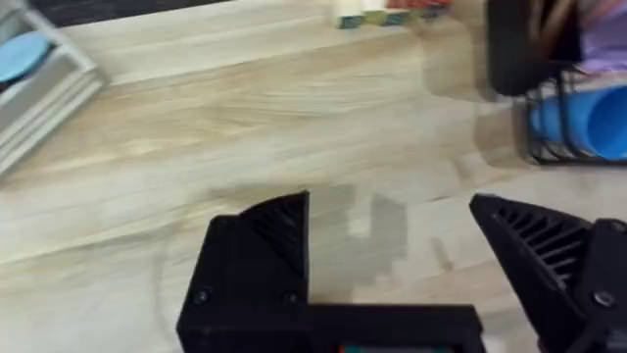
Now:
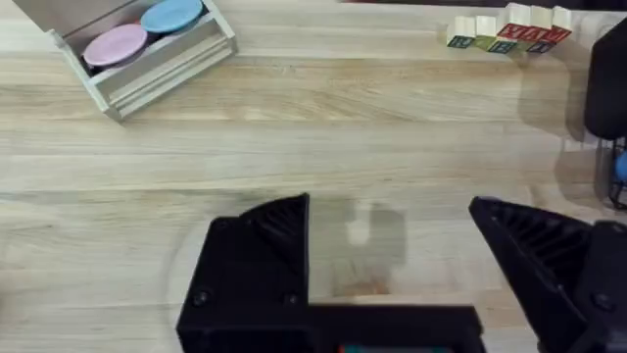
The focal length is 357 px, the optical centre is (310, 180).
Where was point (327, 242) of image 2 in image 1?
hidden
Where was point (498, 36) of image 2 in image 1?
[386, 9]
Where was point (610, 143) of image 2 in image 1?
[522, 97]
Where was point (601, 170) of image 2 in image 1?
[518, 126]
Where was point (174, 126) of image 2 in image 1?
[55, 180]
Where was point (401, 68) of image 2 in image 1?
[294, 63]
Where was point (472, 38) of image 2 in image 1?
[360, 16]
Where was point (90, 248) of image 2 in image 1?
out of view
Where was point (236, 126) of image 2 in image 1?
[126, 165]
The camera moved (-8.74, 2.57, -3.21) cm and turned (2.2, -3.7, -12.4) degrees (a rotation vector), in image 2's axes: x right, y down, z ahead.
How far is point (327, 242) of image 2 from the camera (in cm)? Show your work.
Same point in image 1: hidden, so can't triangulate
Depth ≈ 45.5 cm
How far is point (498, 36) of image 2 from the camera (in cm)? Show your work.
Same point in image 1: (386, 9)
Lens distortion: small
With the camera's turn undone = (386, 9) rotated by (-2.2, 3.7, 12.4) degrees = (443, 45)
Disparity in x = 443 − 498 = -55 px
Pixels from centre = 443 − 310 = 133 px
Depth = (focal length × move right − pixels from centre × move ahead) / disparity = (357 × (-8.74) − 133 × (-3.21)) / (-55) = (-3120.18 − (-426.93)) / (-55) = -2693.25 / (-55) = 49.0 cm
